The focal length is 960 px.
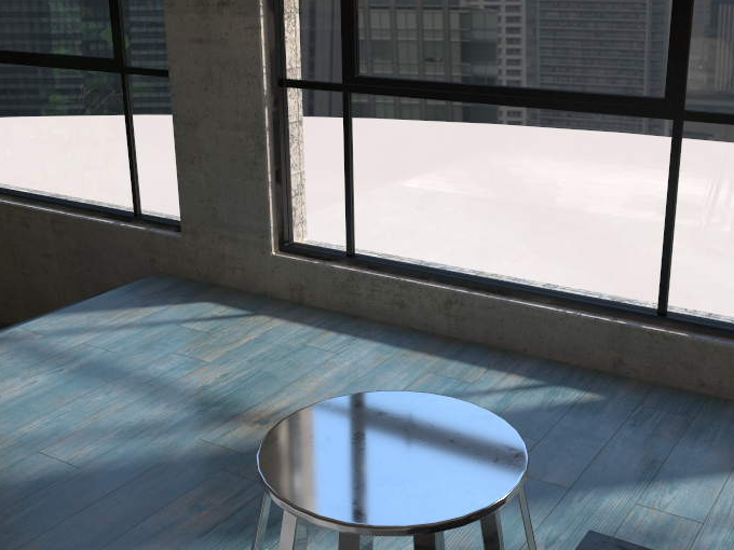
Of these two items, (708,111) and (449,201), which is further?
(449,201)

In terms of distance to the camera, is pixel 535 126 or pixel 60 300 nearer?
pixel 535 126

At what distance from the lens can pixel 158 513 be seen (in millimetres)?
2290

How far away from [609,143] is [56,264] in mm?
2637

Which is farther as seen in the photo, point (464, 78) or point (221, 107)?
point (221, 107)

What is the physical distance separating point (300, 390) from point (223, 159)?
1123 millimetres

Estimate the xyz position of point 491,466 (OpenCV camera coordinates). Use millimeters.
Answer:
(200, 307, 1535)

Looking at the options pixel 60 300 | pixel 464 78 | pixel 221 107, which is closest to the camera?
pixel 464 78

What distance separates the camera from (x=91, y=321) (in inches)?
137

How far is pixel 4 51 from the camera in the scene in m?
4.25

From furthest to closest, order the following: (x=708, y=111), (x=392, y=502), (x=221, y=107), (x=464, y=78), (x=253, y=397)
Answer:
(x=221, y=107) → (x=464, y=78) → (x=253, y=397) → (x=708, y=111) → (x=392, y=502)

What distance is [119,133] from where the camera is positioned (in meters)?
4.01

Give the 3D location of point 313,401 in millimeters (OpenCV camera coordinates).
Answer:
(-157, 373, 2832)

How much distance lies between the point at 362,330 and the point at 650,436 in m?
1.12

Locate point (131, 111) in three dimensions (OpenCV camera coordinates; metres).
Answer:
(-0.96, -0.67, 3.93)

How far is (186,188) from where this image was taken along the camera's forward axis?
3.78 metres

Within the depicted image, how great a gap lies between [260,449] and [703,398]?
1674mm

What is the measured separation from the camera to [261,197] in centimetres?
358

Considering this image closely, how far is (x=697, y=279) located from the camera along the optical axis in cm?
282

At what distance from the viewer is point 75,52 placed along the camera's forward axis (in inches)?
158

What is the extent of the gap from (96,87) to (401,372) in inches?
75.5

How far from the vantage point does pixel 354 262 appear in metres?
3.48

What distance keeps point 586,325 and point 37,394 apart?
5.56 feet
